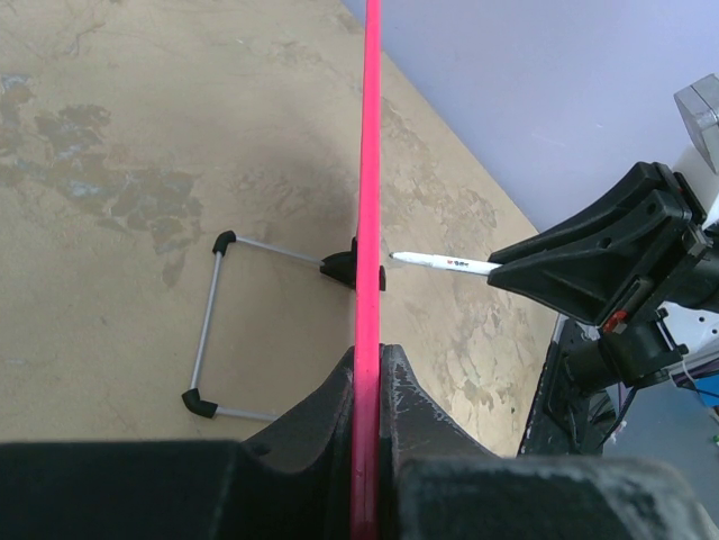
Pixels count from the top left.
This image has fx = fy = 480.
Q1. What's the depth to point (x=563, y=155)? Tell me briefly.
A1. Point (x=563, y=155) is at a depth of 0.787 m.

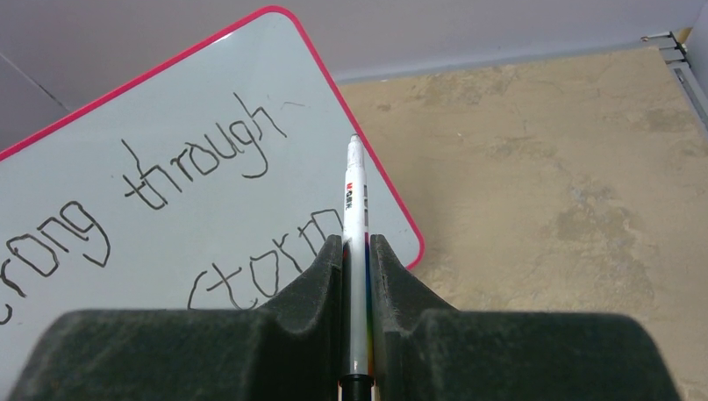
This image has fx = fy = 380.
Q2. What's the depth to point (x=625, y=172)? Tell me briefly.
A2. Point (x=625, y=172) is at a depth of 0.446 m.

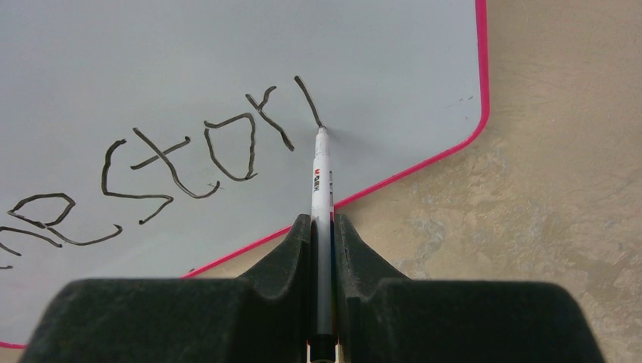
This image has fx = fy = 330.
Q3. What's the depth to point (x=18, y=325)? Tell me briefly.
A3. Point (x=18, y=325) is at a depth of 0.251 m.

